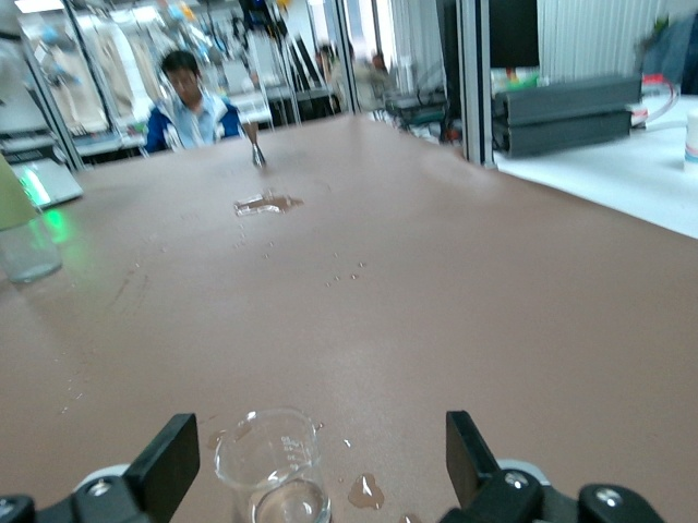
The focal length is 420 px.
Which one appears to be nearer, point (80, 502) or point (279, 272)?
point (80, 502)

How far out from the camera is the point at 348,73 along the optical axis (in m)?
1.747

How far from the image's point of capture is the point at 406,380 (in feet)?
1.025

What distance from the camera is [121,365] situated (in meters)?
0.389

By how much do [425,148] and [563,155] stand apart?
0.311 m

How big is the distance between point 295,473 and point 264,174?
33.89 inches

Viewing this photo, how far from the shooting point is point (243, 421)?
30.1cm

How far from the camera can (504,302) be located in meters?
0.383

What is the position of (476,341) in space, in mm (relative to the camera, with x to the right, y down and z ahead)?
(100, 63, 340)

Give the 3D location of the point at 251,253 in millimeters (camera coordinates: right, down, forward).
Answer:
(-139, -14, 586)

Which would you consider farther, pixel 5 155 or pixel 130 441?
pixel 5 155

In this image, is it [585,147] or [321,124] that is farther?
[321,124]

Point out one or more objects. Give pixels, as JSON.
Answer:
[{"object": "glass", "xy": [272, 464]}]

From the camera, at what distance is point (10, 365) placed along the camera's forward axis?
1.379 feet

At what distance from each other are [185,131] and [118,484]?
2.544 m

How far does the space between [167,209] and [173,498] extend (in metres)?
0.841

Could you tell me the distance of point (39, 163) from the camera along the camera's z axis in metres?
1.057

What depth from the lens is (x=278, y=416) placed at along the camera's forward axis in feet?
0.984
